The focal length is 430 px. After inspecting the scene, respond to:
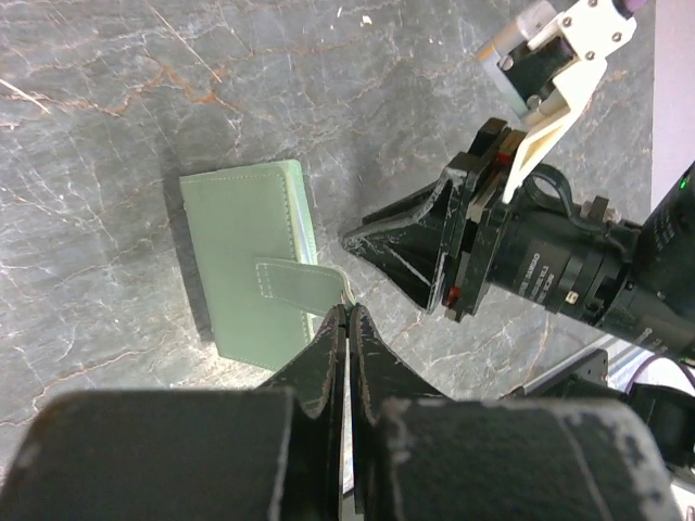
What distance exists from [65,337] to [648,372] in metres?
0.77

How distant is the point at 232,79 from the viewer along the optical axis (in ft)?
0.82

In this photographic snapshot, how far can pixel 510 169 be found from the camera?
0.19 meters

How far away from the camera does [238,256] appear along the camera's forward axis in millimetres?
216

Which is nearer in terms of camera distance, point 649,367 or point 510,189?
point 510,189

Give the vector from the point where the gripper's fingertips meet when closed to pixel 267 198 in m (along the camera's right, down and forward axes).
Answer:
(-0.036, -0.048, 0.038)

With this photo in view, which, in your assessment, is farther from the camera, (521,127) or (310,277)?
(521,127)

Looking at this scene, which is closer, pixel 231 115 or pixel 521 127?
pixel 231 115

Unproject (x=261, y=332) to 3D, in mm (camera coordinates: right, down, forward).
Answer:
(-48, 37, 221)

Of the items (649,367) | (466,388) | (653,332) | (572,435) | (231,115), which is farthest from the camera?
(649,367)

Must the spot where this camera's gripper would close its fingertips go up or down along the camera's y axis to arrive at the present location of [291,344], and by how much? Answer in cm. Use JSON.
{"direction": "down", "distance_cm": 2.1}

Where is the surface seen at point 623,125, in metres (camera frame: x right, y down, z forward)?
(0.347, -0.176, 0.541)

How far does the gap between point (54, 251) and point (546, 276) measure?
0.800 ft

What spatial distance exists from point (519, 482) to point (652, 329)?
0.21m

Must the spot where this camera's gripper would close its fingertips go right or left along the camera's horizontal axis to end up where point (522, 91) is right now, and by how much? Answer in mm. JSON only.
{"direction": "right", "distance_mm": 71}

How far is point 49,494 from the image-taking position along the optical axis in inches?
1.15

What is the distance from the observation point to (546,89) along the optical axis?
6.64 inches

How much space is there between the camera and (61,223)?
210 millimetres

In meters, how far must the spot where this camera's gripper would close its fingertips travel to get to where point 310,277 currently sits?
0.03

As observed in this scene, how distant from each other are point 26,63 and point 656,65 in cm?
71.2

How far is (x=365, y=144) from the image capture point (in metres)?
0.31

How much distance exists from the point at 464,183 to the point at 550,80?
2.09 inches

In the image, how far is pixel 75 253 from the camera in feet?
0.70

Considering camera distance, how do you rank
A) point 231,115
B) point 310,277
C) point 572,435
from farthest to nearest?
point 231,115, point 310,277, point 572,435

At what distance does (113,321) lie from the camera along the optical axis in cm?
22.7

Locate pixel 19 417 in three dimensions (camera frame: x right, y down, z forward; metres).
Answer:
(-0.165, 0.077, 0.207)
